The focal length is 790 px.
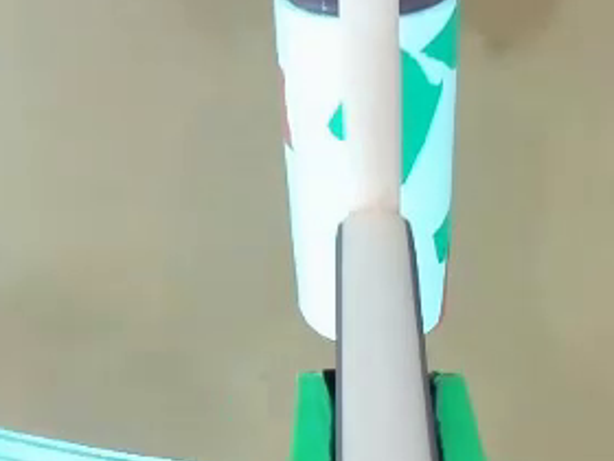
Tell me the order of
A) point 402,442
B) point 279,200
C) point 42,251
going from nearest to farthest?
point 402,442 → point 279,200 → point 42,251

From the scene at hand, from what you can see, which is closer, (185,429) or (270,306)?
(270,306)

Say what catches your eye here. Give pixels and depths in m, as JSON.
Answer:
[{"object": "lint roller", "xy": [417, 124], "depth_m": 0.168}, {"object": "handle", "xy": [384, 343], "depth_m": 0.133}]

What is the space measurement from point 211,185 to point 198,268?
0.173ft

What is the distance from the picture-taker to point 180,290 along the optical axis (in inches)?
17.06

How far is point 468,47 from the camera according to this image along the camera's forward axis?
0.328 metres

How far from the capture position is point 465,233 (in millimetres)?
374

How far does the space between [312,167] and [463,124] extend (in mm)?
186

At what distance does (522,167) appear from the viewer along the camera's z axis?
0.350 meters

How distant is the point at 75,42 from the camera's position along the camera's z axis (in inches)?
14.70

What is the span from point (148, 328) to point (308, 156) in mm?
300

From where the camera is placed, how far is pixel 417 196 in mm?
174

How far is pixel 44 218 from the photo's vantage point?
1.418 ft

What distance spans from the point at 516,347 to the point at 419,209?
0.247 m

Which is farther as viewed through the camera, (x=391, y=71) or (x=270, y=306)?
(x=270, y=306)

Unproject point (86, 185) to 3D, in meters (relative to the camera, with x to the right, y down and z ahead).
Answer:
(-0.119, -0.024, 0.414)

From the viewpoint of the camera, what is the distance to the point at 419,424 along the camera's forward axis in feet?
0.392

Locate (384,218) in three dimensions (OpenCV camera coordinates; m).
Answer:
(0.015, -0.002, 0.156)
